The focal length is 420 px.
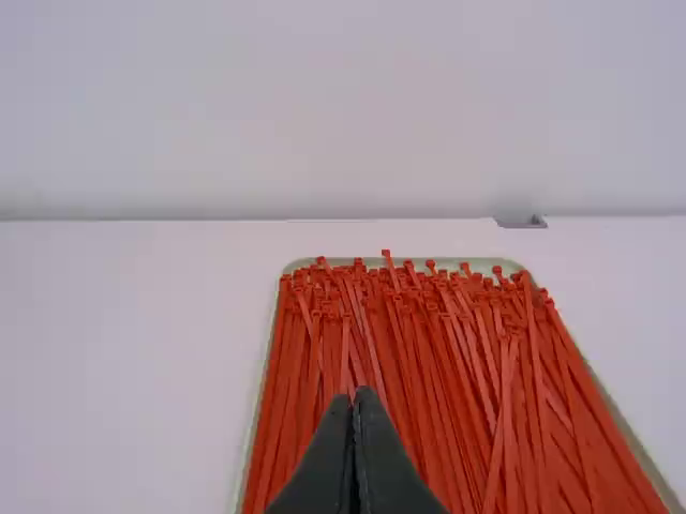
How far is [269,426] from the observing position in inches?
11.36

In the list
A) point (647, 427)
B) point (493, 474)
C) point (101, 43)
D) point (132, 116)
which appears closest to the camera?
point (493, 474)

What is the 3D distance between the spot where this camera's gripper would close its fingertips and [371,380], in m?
0.23

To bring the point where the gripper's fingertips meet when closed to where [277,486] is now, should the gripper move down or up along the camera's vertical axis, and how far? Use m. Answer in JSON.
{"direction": "down", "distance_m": 0.102}

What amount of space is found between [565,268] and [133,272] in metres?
0.48

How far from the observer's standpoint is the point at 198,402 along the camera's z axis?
30.9cm

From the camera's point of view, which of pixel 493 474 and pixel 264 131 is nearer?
pixel 493 474

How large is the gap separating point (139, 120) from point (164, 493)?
0.43 metres

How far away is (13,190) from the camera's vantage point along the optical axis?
55.2cm

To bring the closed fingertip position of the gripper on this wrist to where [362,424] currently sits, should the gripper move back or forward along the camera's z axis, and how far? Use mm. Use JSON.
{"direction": "back", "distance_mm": 20}

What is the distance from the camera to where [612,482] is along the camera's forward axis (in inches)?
10.06

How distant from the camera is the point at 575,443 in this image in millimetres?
276

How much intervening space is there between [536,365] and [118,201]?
1.792ft

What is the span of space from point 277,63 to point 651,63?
1.479ft

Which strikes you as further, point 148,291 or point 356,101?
point 356,101

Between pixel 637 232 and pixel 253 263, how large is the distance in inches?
19.30

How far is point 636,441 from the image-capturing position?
0.29 m

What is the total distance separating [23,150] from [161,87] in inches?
8.03

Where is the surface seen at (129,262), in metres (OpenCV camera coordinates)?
(-0.248, 0.002, 0.463)

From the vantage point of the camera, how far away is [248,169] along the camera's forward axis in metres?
0.55

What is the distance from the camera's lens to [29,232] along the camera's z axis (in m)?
0.52

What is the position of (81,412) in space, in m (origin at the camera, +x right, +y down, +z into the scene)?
(-0.195, 0.110, 0.299)

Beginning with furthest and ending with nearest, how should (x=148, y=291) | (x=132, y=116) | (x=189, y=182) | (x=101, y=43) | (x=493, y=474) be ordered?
(x=189, y=182) → (x=132, y=116) → (x=101, y=43) → (x=148, y=291) → (x=493, y=474)

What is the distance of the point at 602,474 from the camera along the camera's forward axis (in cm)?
25.9

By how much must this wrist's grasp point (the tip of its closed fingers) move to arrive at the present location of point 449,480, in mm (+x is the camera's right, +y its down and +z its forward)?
(59, 100, 159)

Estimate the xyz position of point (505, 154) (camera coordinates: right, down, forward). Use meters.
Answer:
(0.204, -0.142, 0.555)

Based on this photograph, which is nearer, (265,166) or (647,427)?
(647,427)
